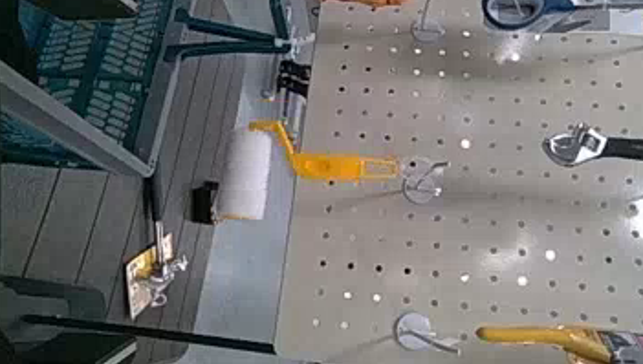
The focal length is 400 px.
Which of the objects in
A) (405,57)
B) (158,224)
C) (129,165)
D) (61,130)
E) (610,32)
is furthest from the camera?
(158,224)

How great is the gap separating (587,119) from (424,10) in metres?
0.222

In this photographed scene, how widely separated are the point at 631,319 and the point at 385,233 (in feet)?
0.821

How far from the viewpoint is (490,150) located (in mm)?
428

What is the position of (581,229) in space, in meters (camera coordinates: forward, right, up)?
(0.396, 0.269, -0.049)

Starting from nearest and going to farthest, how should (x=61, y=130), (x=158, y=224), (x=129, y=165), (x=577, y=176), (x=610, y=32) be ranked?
(x=61, y=130) → (x=129, y=165) → (x=610, y=32) → (x=577, y=176) → (x=158, y=224)

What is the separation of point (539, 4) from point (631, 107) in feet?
0.555

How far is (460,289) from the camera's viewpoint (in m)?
0.391

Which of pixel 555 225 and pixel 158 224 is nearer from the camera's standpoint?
pixel 555 225

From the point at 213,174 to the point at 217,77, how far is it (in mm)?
217

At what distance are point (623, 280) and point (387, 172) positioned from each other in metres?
0.258

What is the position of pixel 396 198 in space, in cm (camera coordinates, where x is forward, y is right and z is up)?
(42.3, 8.1, -1.8)

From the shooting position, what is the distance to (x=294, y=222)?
1.394 feet

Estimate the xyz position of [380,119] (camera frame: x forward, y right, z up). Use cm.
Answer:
(45.0, 6.7, 7.1)

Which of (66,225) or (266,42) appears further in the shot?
(66,225)

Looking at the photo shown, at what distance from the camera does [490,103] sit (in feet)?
1.455

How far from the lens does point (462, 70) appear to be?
45.8cm

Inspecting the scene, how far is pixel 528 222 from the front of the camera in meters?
0.403

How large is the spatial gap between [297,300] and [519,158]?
0.282 m

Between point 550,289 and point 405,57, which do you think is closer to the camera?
point 550,289

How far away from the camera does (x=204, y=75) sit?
0.822 m

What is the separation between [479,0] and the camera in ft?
1.589

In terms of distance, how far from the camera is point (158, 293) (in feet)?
2.328
